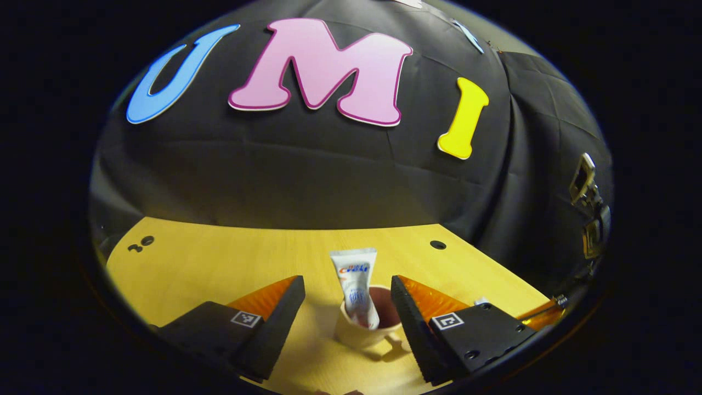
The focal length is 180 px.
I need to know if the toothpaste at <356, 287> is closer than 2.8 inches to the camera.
no
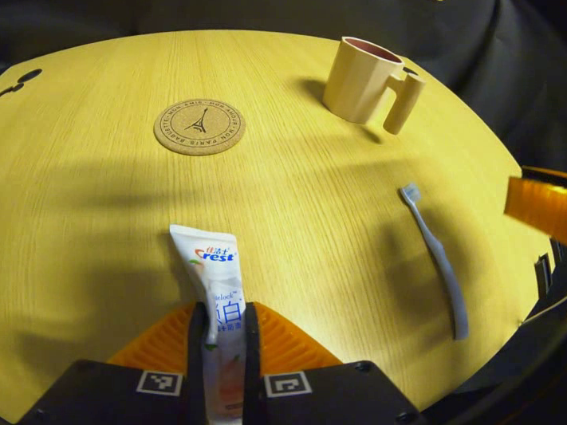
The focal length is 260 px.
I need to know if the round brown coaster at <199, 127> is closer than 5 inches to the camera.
no
